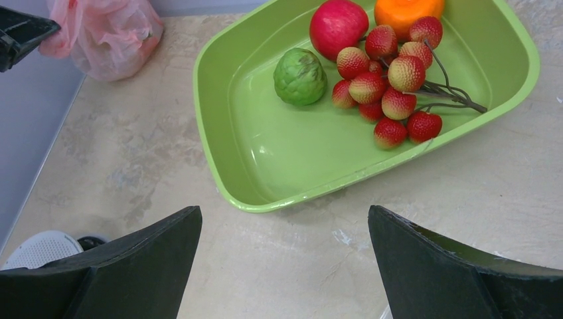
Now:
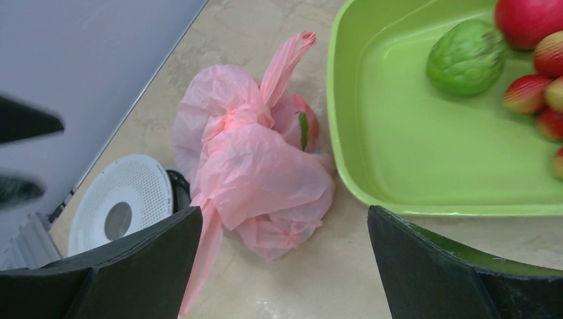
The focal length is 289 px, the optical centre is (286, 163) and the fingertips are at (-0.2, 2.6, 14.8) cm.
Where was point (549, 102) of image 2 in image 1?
[353, 98]
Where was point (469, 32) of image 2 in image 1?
[290, 59]
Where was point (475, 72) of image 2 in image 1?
[304, 87]
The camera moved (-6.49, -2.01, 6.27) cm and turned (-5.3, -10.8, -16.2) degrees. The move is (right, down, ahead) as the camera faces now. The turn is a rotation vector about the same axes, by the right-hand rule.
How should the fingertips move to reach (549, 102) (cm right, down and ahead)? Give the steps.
Same point in image 1: (353, 98)
Lens distortion: small
Without the rotation = (353, 98) rotated by (5.3, 10.8, 16.2) degrees = (437, 95)
Disparity in x = 437 - 549 = -112 px
Pixels from centre = 437 - 286 = 151 px
Depth = (focal length × move right - pixels from centre × move ahead) / disparity = (289 × (-6.49) - 151 × 6.27) / (-112) = (-1875.61 - 946.77) / (-112) = -2822.38 / (-112) = 25.2 cm
Right of the camera ≈ 23.2 cm
Down from the camera ≈ -5.4 cm
Offset = (right, down, depth) - fingertips = (23.2, -5.4, 25.2) - (-0.2, 2.6, 14.8) = (23.4, -8.0, 10.4) cm
If I closed now, would that point be between the fingertips? no
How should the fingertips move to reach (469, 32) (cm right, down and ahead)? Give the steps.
Same point in image 1: (290, 59)
Lens distortion: small
Without the rotation = (290, 59) rotated by (5.3, 10.8, 16.2) degrees = (381, 38)
Disparity in x = 381 - 469 = -88 px
Pixels from centre = 381 - 286 = 95 px
Depth = (focal length × move right - pixels from centre × move ahead) / disparity = (289 × (-6.49) - 95 × 6.27) / (-88) = (-1875.61 - 595.65) / (-88) = -2471.26 / (-88) = 28.1 cm
Right of the camera ≈ 18.0 cm
Down from the camera ≈ -12.9 cm
Offset = (right, down, depth) - fingertips = (18.0, -12.9, 28.1) - (-0.2, 2.6, 14.8) = (18.2, -15.5, 13.3) cm
If I closed now, would that point be between the fingertips? no
